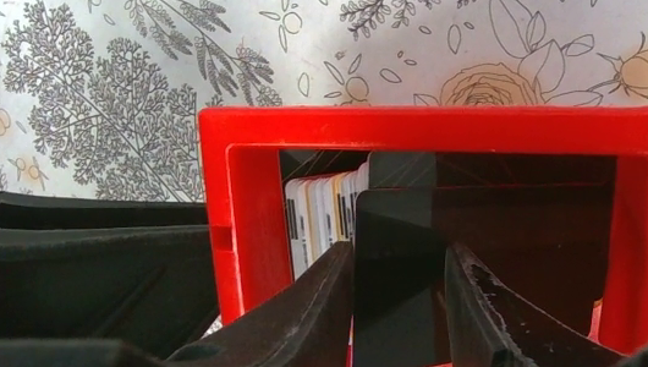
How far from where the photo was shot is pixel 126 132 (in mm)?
258

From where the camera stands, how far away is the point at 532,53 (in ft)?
0.57

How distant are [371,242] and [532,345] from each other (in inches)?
2.82

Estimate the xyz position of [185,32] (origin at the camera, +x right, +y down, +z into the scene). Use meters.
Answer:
(-0.057, -0.063, 0.232)

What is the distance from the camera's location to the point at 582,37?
167 mm

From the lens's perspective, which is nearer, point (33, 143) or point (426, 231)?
point (426, 231)

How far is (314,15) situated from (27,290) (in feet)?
0.43

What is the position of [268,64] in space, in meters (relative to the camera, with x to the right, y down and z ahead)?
(-0.022, -0.048, 0.219)

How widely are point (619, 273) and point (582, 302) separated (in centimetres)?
1.9

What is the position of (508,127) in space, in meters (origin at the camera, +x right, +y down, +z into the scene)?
(0.041, -0.012, 0.113)

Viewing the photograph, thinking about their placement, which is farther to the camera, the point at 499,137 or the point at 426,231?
the point at 426,231

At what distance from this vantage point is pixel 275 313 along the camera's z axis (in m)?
0.09

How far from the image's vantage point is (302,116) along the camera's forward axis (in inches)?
5.16

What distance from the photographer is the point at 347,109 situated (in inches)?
5.07

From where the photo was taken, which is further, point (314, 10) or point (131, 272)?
point (314, 10)

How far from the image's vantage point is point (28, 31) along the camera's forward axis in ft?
0.88

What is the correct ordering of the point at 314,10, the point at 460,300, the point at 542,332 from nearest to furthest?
the point at 542,332 → the point at 460,300 → the point at 314,10

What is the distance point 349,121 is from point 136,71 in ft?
0.50

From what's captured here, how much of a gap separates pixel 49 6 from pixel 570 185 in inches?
9.47

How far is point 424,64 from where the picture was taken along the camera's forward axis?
0.19 m

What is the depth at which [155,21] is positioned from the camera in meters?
0.24

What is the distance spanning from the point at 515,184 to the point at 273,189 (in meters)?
0.07

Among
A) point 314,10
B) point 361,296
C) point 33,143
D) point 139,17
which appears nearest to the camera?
point 361,296
